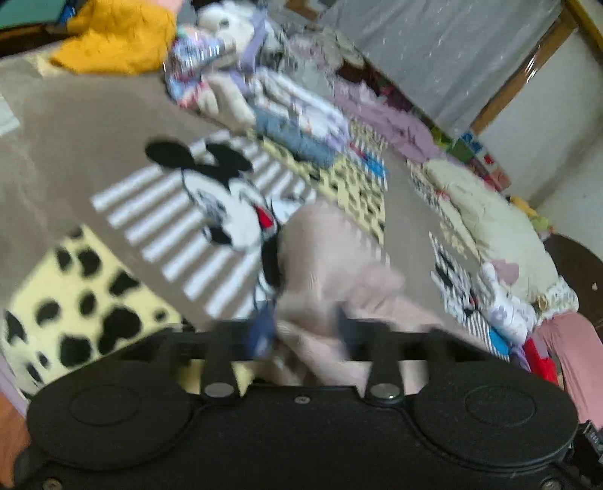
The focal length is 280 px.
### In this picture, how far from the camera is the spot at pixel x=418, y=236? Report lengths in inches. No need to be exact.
roughly 25 inches

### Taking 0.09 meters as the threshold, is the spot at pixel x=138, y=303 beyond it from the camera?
yep

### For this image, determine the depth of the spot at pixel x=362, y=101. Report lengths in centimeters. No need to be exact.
roughly 123 centimeters

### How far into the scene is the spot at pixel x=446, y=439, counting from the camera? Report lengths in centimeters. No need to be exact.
roughly 4 centimeters

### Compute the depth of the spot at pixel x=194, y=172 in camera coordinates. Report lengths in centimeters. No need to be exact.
roughly 30 centimeters

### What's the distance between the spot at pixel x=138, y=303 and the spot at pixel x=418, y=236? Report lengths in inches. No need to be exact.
roughly 24 inches

